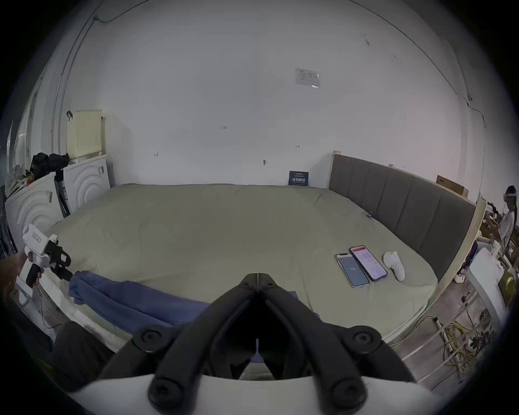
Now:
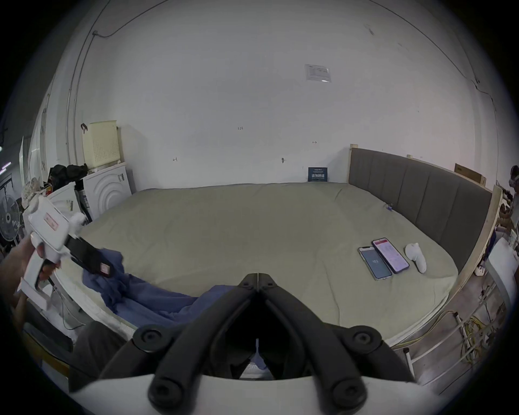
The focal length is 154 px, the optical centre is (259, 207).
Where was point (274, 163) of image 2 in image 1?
[256, 165]
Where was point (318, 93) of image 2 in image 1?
[306, 98]
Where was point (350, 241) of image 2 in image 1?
[328, 247]
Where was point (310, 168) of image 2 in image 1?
[291, 172]
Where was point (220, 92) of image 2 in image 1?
[207, 89]
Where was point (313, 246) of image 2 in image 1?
[290, 251]
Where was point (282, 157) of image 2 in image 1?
[264, 159]
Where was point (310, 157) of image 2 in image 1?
[292, 161]
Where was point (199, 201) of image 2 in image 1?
[177, 200]
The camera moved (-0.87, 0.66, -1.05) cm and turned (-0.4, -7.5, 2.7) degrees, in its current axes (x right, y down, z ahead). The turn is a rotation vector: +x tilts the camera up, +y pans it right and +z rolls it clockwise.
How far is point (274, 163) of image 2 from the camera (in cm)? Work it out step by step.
Same point in image 1: (256, 165)
Lens distortion: small
Corrected for the turn = (256, 165) rotated by (0.4, 7.5, -2.7) degrees = (274, 163)
Shift in x = 274 − 274 = 0 px, too small to triangulate
Depth ≈ 123.8 cm
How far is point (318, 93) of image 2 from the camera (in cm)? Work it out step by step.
Same point in image 1: (306, 98)
Lens distortion: too large to triangulate
Depth ≈ 97.8 cm
